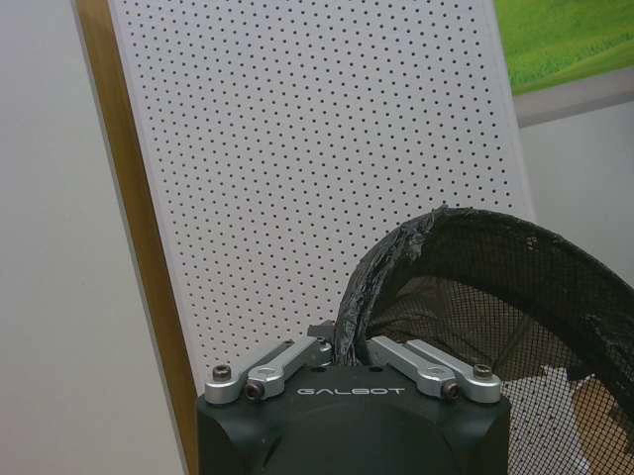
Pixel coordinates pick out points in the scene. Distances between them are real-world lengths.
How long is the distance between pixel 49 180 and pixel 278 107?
1.335ft

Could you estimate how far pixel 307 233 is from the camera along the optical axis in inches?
21.85

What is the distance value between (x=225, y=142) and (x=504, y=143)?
1.264ft

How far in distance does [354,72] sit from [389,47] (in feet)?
0.189

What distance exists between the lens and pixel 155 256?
0.671 m

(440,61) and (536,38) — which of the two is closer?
(440,61)

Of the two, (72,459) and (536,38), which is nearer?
(72,459)

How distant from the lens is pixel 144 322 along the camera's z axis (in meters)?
0.634

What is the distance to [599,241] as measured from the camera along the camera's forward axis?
993mm

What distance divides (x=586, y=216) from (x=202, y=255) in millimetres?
961

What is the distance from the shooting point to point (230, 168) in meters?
0.563

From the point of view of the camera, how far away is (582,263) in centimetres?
25.9

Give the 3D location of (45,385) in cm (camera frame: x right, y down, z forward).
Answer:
(-46.7, 24.1, 66.6)

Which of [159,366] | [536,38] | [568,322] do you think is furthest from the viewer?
[536,38]

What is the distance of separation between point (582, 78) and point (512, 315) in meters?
0.979

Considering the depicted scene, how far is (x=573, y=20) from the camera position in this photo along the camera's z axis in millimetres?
962

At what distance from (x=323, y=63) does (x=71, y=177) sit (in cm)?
44.3

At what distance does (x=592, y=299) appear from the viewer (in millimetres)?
262

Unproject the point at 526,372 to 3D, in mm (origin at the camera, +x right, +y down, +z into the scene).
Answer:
(155, 95, 288)

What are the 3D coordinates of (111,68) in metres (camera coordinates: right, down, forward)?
(-0.354, -0.303, 0.666)

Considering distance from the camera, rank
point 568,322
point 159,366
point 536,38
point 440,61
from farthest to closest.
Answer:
point 536,38
point 159,366
point 440,61
point 568,322

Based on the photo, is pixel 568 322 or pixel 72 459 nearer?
pixel 568 322

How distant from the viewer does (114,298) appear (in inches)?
25.09
